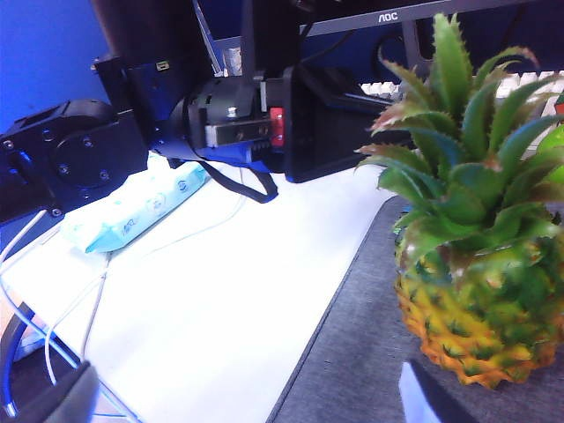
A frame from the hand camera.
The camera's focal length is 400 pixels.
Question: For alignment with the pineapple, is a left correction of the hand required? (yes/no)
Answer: No

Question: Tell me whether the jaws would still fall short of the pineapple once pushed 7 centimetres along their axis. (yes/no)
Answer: Yes

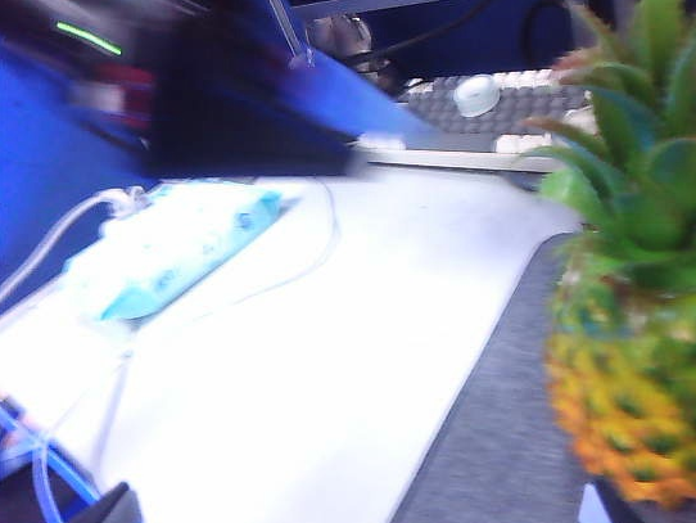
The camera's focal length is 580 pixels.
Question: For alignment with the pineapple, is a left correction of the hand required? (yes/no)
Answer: No

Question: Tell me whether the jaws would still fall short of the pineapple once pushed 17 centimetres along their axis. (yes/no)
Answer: No

